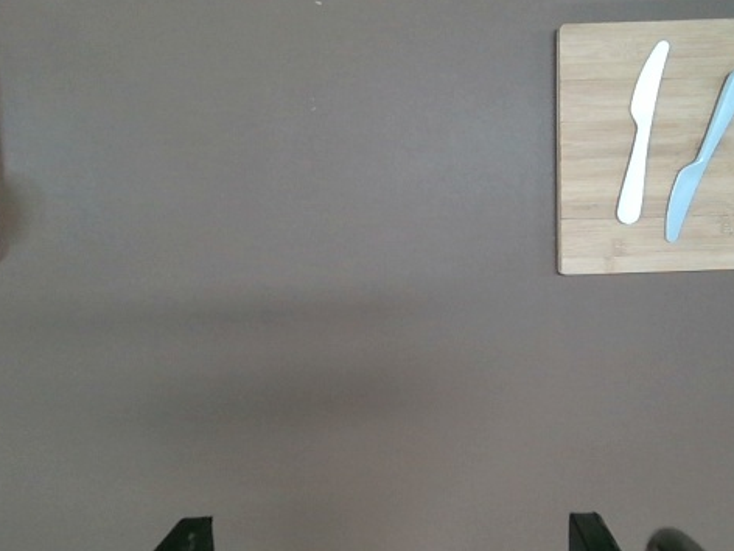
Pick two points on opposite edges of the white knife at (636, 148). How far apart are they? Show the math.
True size ≈ 17.1 cm
Edge pixels: (624, 223), (655, 45)
Size in pixels = sqrt((655 - 624)^2 + (223 - 45)^2) = 181 px
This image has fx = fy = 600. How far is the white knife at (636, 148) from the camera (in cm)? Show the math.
Depth = focal length * true size / size in pixels = 600 * 17.1 / 181 = 56.7 cm
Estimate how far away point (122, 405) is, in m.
0.632
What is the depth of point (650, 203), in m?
0.594
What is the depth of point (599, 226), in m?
0.597
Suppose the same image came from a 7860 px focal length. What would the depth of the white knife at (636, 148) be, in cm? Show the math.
Depth = focal length * true size / size in pixels = 7860 * 17.1 / 181 = 742.6 cm
